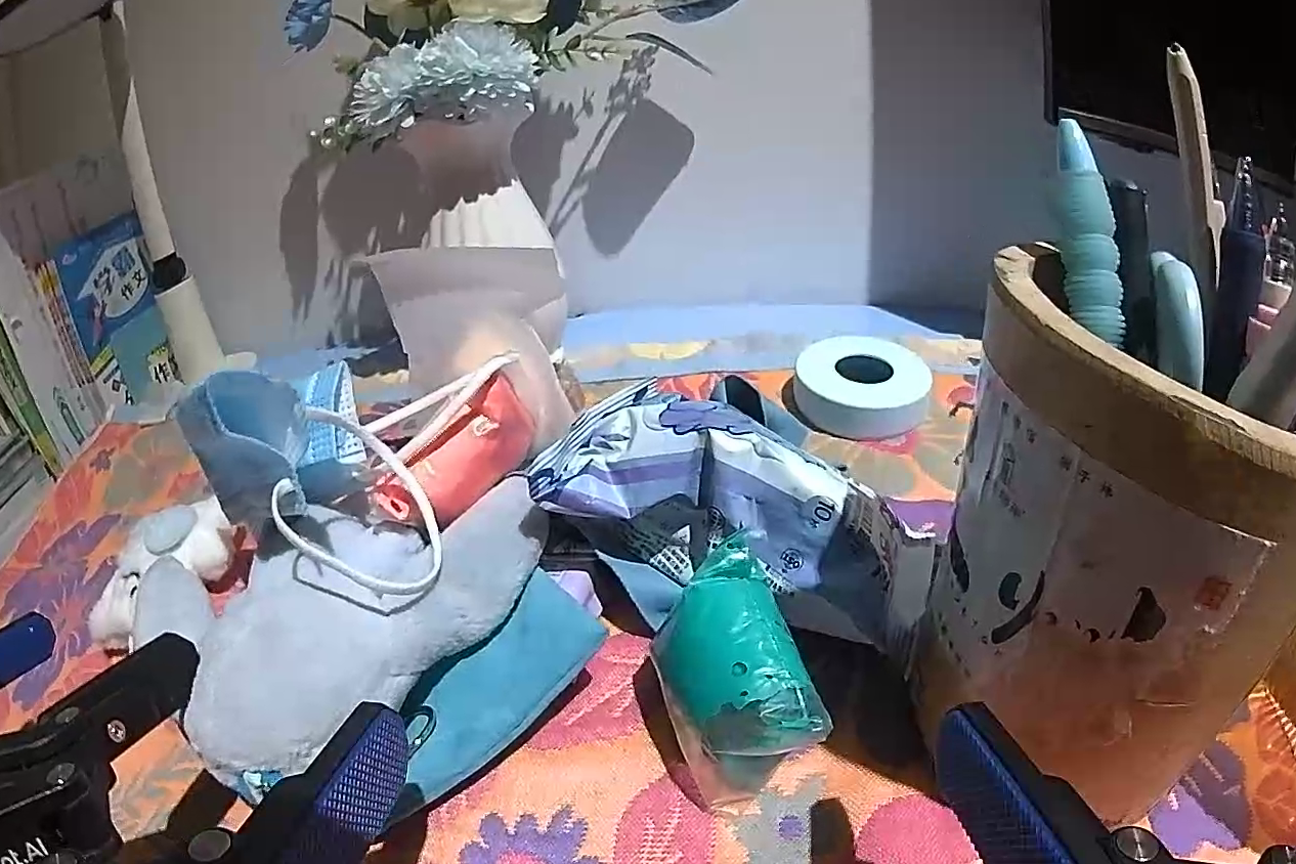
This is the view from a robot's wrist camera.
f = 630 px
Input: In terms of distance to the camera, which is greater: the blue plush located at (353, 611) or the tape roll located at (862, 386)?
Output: The tape roll.
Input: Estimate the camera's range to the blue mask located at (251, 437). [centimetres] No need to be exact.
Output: 14 centimetres.
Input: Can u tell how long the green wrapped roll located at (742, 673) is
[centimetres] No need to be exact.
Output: 5 centimetres.
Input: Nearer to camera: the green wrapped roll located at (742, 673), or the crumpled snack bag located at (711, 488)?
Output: The green wrapped roll.
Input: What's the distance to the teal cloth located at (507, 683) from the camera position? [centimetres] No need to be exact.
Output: 17 centimetres.
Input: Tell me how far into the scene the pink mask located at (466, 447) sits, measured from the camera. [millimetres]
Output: 191 millimetres.
